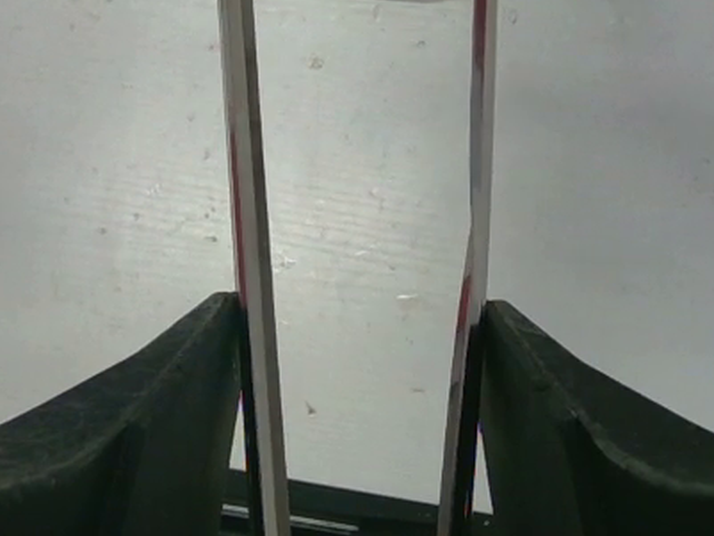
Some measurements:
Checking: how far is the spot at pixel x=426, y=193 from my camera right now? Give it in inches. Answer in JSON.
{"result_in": 12.8}
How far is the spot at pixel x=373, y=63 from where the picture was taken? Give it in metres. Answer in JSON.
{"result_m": 0.311}
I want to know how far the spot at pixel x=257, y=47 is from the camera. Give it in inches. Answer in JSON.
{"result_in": 12.4}
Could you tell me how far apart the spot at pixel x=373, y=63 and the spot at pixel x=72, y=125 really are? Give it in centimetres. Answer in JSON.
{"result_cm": 13.4}
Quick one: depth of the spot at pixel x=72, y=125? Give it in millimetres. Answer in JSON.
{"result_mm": 334}
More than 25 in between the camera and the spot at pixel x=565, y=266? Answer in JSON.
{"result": false}
